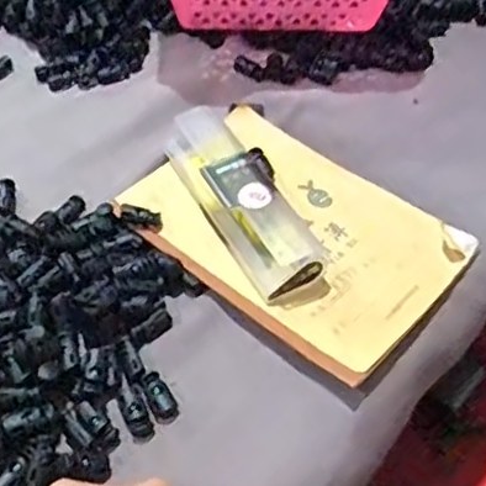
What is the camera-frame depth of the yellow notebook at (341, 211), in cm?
47.6
